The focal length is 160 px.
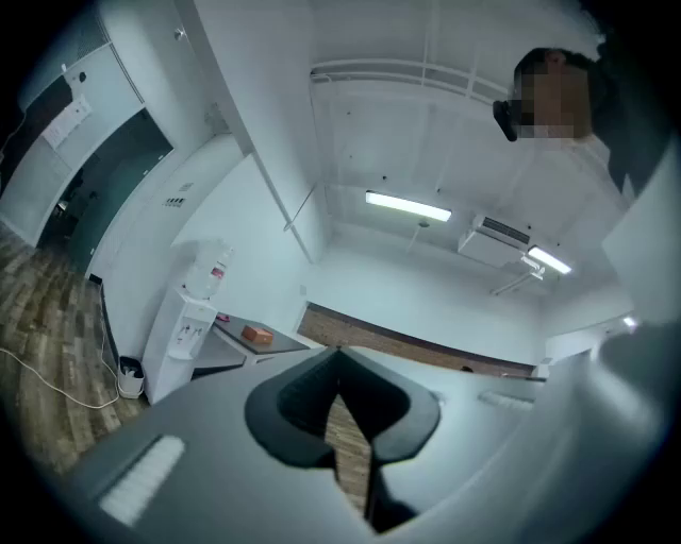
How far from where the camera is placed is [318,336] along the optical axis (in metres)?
2.778

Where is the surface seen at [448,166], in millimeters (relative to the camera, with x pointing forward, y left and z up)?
(1595, -1447, 1354)

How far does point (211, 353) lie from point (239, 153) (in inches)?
67.71

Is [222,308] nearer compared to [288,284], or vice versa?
[222,308]

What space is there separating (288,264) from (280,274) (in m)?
0.225

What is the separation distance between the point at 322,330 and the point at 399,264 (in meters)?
1.924

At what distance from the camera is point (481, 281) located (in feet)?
8.584

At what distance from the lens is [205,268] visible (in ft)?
2.866

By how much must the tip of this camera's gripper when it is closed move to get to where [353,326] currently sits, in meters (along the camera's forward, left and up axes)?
(2.665, -0.316, -0.938)

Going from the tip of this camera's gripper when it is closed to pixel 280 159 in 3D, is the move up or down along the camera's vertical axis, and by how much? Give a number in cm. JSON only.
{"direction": "up", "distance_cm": 119.8}

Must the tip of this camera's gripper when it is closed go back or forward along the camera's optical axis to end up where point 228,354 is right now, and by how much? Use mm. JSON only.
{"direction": "forward", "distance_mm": 965}

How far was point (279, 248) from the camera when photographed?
1989 millimetres

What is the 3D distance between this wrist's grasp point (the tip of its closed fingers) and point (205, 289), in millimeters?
1172

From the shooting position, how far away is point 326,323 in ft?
9.385

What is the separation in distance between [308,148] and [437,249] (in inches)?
105.82

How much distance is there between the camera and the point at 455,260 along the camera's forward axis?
2704 mm

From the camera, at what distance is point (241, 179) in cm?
113.6

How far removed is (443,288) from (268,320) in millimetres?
3056

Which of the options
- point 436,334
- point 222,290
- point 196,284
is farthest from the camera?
point 436,334

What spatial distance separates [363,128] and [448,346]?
11.680ft

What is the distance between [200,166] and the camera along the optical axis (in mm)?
1259

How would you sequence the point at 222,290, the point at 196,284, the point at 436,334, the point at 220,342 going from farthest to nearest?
the point at 436,334 > the point at 222,290 > the point at 220,342 > the point at 196,284

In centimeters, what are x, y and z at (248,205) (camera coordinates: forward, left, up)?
(132.7, 80.8, 61.3)

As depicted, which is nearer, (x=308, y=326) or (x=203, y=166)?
(x=203, y=166)

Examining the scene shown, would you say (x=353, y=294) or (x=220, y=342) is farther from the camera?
(x=353, y=294)

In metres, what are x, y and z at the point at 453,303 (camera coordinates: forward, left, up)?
(2.538, -2.167, -0.587)

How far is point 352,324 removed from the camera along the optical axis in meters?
2.791
